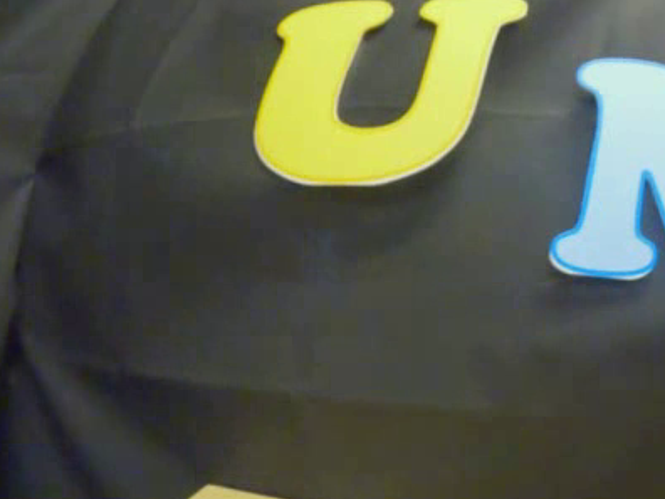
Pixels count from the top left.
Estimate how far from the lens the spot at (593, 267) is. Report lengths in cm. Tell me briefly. About 53.8 centimetres from the camera.
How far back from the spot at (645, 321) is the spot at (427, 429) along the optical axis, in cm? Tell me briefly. Around 9.4 centimetres deeper.
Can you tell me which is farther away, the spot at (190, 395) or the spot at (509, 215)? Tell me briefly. The farther one is the spot at (190, 395).
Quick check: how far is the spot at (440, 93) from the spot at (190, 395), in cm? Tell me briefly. Roughly 55.5 centimetres.
